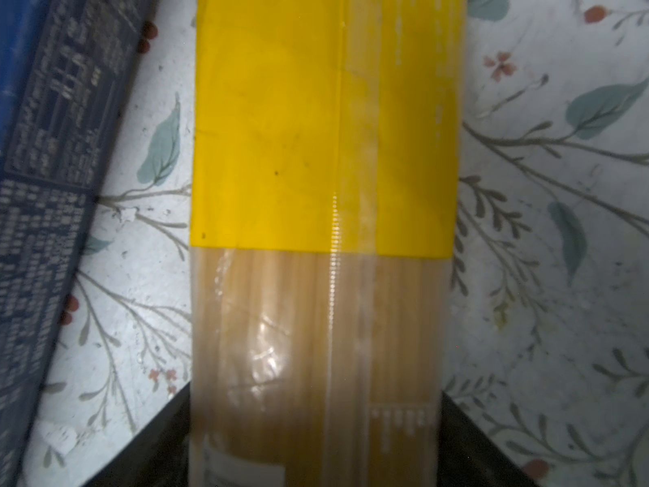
Operator: From this vantage point, how far off is the spot at pixel (569, 415)?
Robot: 10.1 cm
Operator: The spot at pixel (313, 244) is how far from the camera?
Robot: 6.8 cm
Operator: Which sits closer to the camera, the spot at pixel (254, 78) or the spot at pixel (41, 451), in this frame?
Robot: the spot at pixel (254, 78)
Operator: What's the camera depth reading for the spot at pixel (480, 201)?
Robot: 10.0 cm
Operator: I'd like to know the distance between the spot at pixel (69, 238) and the spot at pixel (569, 415).
Robot: 17.9 cm
Operator: What distance is there between the spot at pixel (313, 244) and the spot at pixel (480, 201)?
Robot: 6.8 cm
Operator: What's the distance to the spot at pixel (349, 183) from the camera position?
Robot: 6.9 cm
Operator: distance camera the spot at pixel (69, 238)
Robot: 8.4 cm
